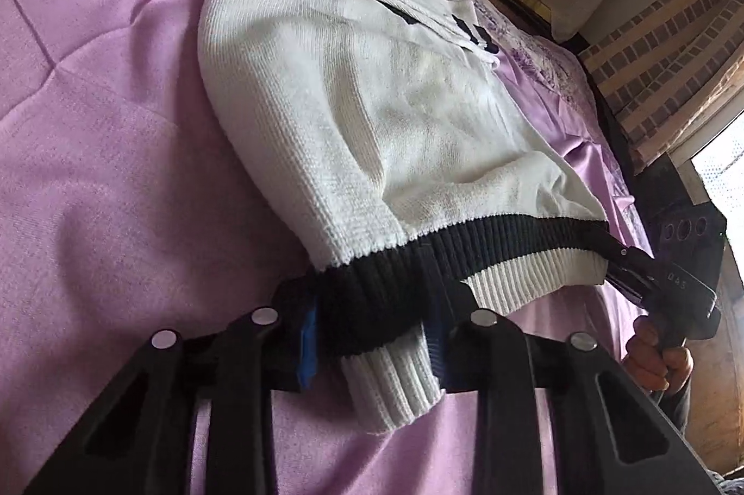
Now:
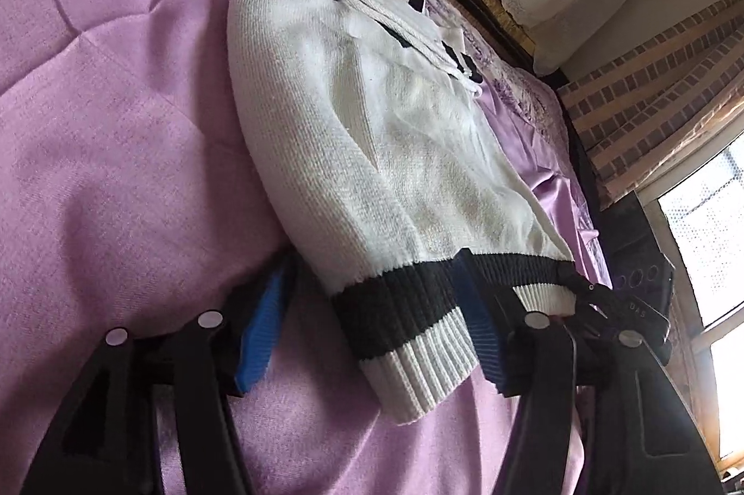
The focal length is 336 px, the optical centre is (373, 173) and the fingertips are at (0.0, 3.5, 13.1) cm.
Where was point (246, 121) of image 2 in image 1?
[231, 119]
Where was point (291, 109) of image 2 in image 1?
[275, 101]
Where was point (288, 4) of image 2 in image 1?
out of view
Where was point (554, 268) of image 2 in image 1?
[578, 232]
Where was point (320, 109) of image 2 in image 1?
[310, 97]
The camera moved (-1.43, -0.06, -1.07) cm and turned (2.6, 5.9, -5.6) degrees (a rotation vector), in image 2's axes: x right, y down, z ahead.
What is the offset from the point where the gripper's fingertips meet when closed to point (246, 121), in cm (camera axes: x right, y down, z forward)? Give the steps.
Match in image 1: (231, 119)
Lens distortion: small
With the camera's turn undone = (231, 119) rotated by (-2.6, -5.9, 5.6) degrees = (195, 116)
Disparity in x = 195 - 246 = -51 px
Pixels from centre = 195 - 373 = -178 px
Depth = (focal length * move right - pixels from centre * move ahead) / disparity = (336 * (-1.43) - (-178) * (-1.07)) / (-51) = (-480.48 - 190.46) / (-51) = -670.94 / (-51) = 13.2 cm
Right of the camera ≈ -5.3 cm
Down from the camera ≈ -2.2 cm
From the fingertips = (right, down, depth) - fingertips = (-5.3, -2.2, 13.2) - (0.0, 3.5, 13.1) = (-5.3, -5.7, 0.1) cm
Between the fingers? no
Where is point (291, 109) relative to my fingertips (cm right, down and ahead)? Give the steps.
Match in image 1: (275, 101)
Lens distortion: small
With the camera's turn undone = (275, 101) rotated by (-2.6, -5.9, 5.6) degrees = (244, 103)
Disparity in x = 244 - 291 = -47 px
Pixels from centre = 244 - 373 = -129 px
Depth = (focal length * move right - pixels from centre * move ahead) / disparity = (336 * (-1.43) - (-129) * (-1.07)) / (-47) = (-480.48 - 138.03) / (-47) = -618.51 / (-47) = 13.2 cm
Right of the camera = (x - centre x) * depth / focal length = (291 - 373) * 13.2 / 336 = -3.2 cm
Down from the camera = (y - centre y) * depth / focal length = (109 - 173) * 13.2 / 336 = -2.5 cm
From the fingertips = (right, down, depth) - fingertips = (-3.2, -2.5, 13.2) - (0.0, 3.5, 13.1) = (-3.2, -6.0, 0.1) cm
Between the fingers? no
